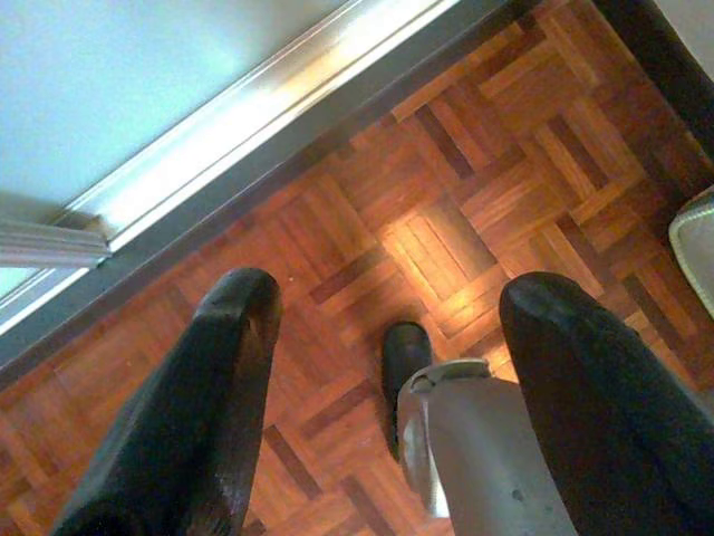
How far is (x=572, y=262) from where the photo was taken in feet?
2.095

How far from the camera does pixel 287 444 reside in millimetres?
648

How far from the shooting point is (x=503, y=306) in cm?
10.4

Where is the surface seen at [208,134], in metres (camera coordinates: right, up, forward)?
(-0.177, 0.153, 0.528)

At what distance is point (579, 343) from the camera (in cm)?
7.2

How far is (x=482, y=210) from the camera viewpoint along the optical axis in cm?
64.5

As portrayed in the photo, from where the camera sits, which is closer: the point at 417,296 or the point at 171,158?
the point at 171,158

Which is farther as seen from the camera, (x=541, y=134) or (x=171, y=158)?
(x=541, y=134)

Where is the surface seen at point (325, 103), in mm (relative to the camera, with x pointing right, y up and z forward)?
(-44, 199, 555)

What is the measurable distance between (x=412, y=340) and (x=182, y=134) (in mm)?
381

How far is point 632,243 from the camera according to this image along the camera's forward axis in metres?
0.642

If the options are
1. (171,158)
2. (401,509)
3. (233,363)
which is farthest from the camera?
(401,509)

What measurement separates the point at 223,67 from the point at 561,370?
1.607 feet

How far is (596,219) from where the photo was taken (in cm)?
64.3

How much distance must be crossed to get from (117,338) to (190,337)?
0.668 m

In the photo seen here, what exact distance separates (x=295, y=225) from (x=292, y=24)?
0.864 ft

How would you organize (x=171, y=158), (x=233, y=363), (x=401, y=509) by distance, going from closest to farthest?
(x=233, y=363), (x=171, y=158), (x=401, y=509)

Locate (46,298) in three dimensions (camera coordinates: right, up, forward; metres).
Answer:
(-0.414, -0.042, 0.595)

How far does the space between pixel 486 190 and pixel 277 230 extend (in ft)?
0.998

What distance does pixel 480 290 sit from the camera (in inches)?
25.47

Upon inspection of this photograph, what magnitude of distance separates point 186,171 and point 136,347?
0.906 feet

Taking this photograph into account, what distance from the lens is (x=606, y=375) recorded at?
0.065 meters
